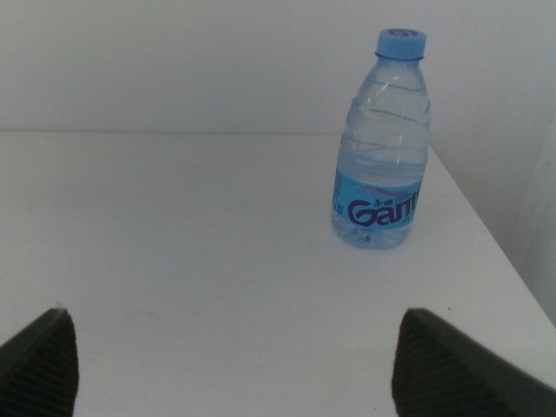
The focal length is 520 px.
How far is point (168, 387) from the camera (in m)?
0.311
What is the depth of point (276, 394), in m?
0.307
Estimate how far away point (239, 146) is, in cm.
61.0
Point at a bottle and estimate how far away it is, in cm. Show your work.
Pixel: (382, 155)
Opposite edges: (364, 246), (407, 29)
Size in pixels = sqrt((407 - 364)^2 + (246 - 29)^2) = 221 px
Actual size ≈ 16.5 cm
Depth = focal length * actual size / size in pixels = 520 * 16.5 / 221 = 38.8 cm
